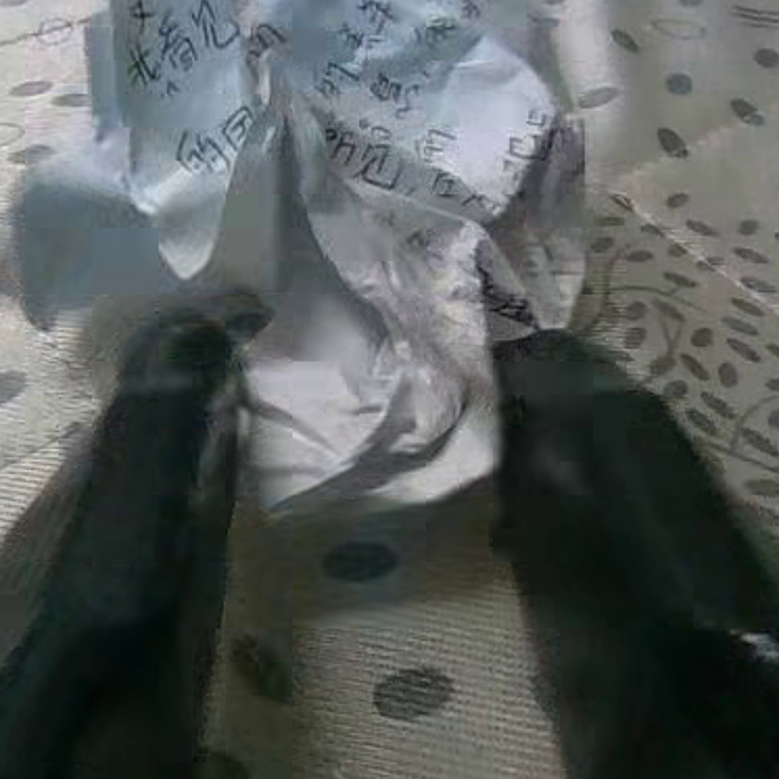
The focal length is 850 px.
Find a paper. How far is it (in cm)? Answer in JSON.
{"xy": [331, 134], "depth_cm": 10.6}
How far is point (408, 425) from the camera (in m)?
0.091
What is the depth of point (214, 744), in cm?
8.6
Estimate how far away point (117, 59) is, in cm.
9.8
